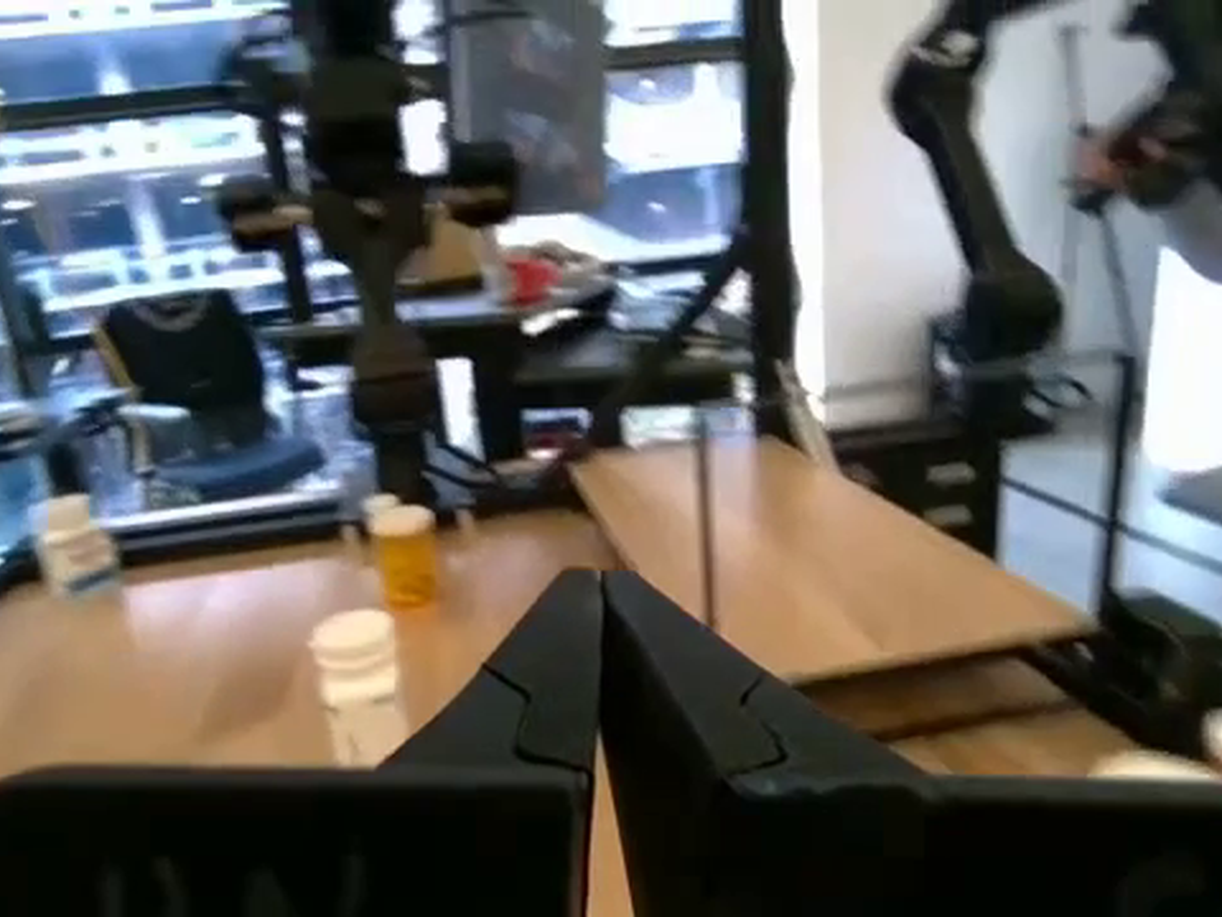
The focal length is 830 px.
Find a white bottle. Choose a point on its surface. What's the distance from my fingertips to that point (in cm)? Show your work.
Where the fingertips would meet: pixel (600, 611), depth ≈ 11.0 cm
White bottle: pixel (355, 640), depth ≈ 39.5 cm
Ahead = object depth - fingertip depth = 39.5 - 11.0 = 28.5 cm
Right of the fingertips ≈ -9.1 cm
Down from the fingertips ≈ 6.4 cm
Total distance = √(ahead² + right² + down²) = √(28.5² + (-9.1)² + 6.4²) = 30.6 cm
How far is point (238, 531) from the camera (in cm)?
78.3
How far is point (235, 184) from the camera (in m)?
0.496
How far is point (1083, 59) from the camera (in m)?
2.529
